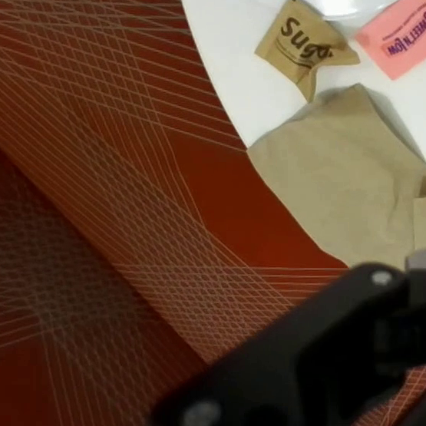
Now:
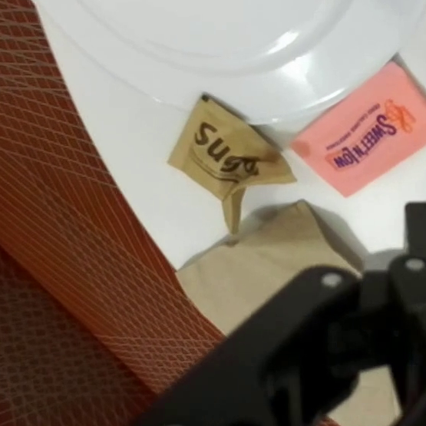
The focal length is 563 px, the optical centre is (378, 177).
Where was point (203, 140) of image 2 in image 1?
[288, 32]
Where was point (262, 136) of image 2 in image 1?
[334, 29]
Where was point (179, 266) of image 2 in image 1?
[250, 144]
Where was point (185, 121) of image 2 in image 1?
[274, 17]
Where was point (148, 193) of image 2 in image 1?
[234, 80]
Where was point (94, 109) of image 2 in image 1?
[199, 8]
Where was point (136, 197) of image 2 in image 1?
[223, 83]
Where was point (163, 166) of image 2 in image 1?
[250, 56]
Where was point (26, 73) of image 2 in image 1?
[67, 11]
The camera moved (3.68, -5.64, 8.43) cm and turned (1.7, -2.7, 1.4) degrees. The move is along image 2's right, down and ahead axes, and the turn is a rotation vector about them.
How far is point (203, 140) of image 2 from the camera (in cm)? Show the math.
Match in image 1: (288, 32)
Lens distortion: small
With the camera's turn undone = (288, 32) rotated by (-1.7, 2.7, -1.4) degrees = (312, 52)
Parallax in x = 312 - 203 = 109 px
Pixels from centre = 312 - 378 = -66 px
Depth = (focal length * move right - pixels from centre * move ahead) / parallax = (563 * 3.68 - (-66) * 8.43) / 109 = (2071.84 - (-556.38)) / 109 = 2628.22 / 109 = 24.1 cm
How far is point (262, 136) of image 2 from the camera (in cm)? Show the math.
Match in image 1: (334, 29)
Lens distortion: small
With the camera's turn undone = (334, 29) rotated by (-1.7, 2.7, -1.4) degrees = (357, 48)
Parallax in x = 357 - 262 = 95 px
Pixels from centre = 357 - 378 = -21 px
Depth = (focal length * move right - pixels from centre * move ahead) / parallax = (563 * 3.68 - (-21) * 8.43) / 95 = (2071.84 - (-177.03)) / 95 = 2248.87 / 95 = 23.7 cm
